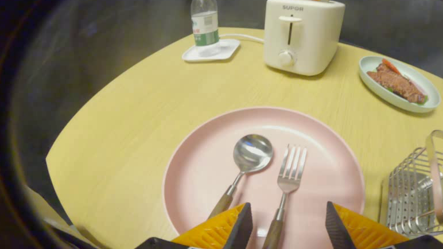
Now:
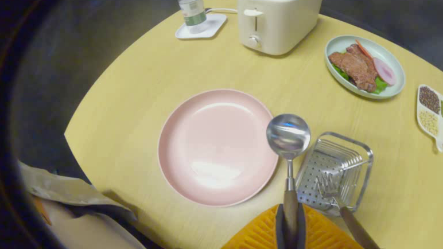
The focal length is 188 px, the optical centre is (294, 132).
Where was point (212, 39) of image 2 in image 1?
[228, 62]
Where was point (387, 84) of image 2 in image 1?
[427, 96]
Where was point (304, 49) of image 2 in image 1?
[335, 71]
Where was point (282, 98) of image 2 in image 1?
[332, 119]
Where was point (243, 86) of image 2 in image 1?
[279, 107]
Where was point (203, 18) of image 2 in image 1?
[216, 38]
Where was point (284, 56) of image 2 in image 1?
[319, 77]
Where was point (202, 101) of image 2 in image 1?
[230, 122]
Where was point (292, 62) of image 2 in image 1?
[328, 83]
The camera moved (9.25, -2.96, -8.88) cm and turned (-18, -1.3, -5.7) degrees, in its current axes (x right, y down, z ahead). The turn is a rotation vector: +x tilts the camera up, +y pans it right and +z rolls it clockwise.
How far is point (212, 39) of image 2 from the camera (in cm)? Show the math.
In image 1: (228, 62)
Lens distortion: too large to triangulate
Depth by eye: about 40.2 cm
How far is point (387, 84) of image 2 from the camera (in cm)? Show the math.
In image 1: (427, 96)
Lens distortion: too large to triangulate
Depth by eye: about 36.9 cm
